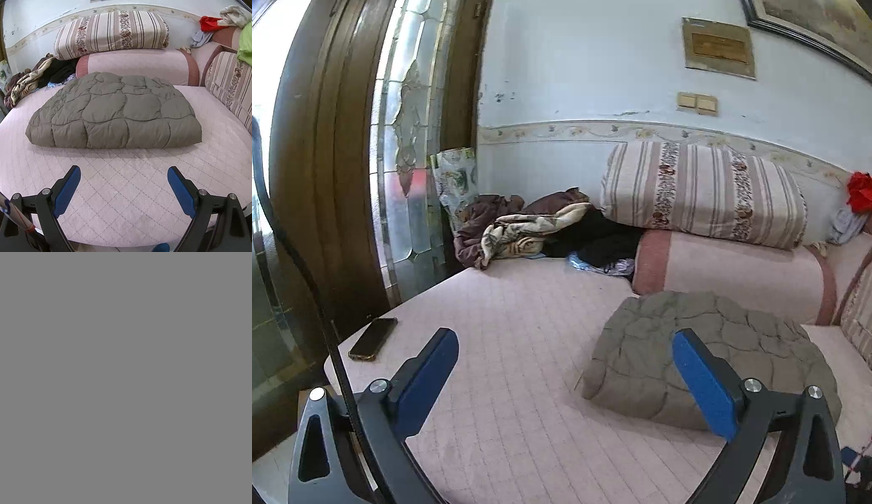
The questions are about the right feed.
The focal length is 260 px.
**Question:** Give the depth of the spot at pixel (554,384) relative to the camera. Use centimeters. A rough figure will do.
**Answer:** 41 cm.

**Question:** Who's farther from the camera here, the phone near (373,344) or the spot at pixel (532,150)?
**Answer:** The spot at pixel (532,150).

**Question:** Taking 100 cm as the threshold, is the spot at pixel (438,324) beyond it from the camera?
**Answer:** No.

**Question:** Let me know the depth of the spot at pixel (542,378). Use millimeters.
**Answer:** 422 mm.

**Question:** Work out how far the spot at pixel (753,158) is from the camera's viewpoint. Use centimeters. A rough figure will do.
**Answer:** 72 cm.

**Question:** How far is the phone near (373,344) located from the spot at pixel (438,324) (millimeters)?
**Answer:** 173 mm.

